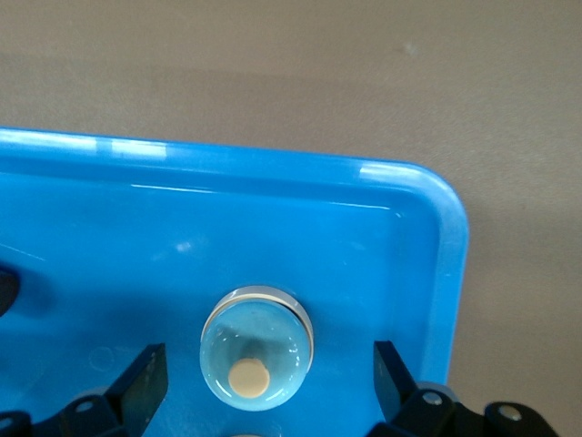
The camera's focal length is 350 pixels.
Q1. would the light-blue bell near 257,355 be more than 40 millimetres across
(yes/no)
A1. Yes.

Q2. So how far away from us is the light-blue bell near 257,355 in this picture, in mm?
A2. 172

